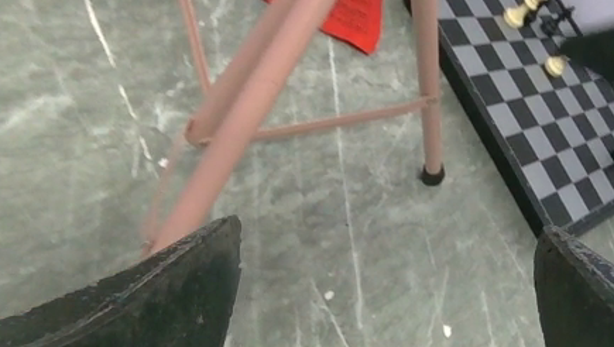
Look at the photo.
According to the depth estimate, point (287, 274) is 426 mm from the camera.
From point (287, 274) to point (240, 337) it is 56 mm.
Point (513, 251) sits 546 mm from the camera.
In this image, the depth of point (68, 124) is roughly 403 mm.
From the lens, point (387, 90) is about 562 mm away.
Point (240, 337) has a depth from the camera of 390 mm.
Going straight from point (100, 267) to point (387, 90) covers 299 mm.
